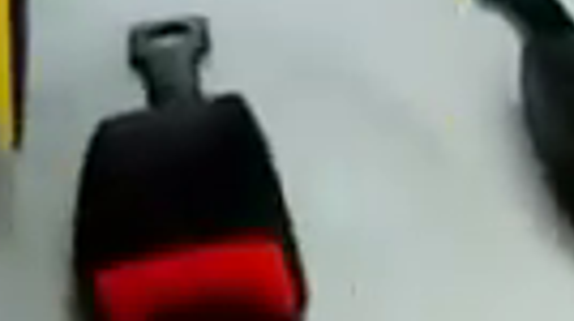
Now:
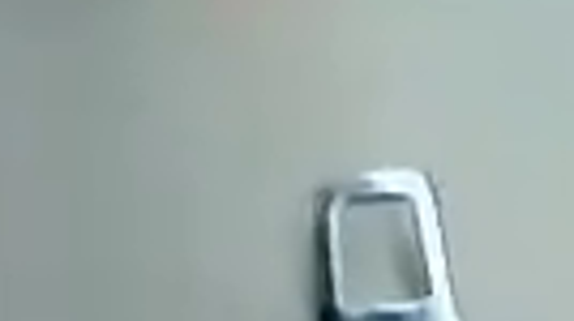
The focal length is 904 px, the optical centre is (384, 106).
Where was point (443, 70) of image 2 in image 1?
out of view
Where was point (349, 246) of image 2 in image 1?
out of view
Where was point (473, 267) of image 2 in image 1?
out of view
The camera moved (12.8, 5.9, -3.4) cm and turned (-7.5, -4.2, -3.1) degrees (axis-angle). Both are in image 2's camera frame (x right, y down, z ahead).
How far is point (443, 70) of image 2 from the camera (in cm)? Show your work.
Match in image 1: out of view, so can't triangulate
Depth ~ 20.4 cm
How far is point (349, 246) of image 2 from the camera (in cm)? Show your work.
Match in image 1: out of view, so can't triangulate
Depth ~ 16.5 cm
